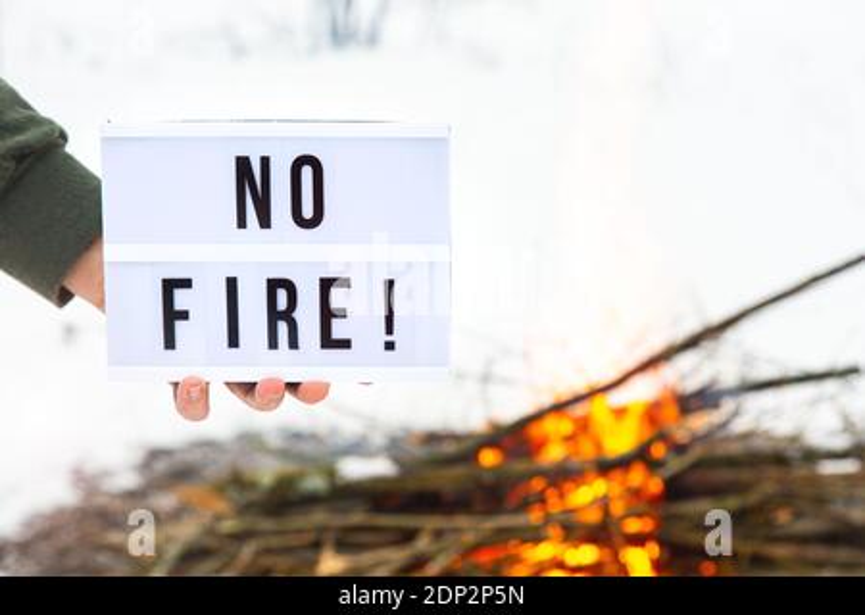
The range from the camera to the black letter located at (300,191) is 104.6 cm.
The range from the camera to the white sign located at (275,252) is 104.8 cm.
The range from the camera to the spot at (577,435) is 140.3 cm.
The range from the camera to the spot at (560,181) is 136.5 cm.
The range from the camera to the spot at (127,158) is 104.9 cm.
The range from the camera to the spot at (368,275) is 104.7 cm.
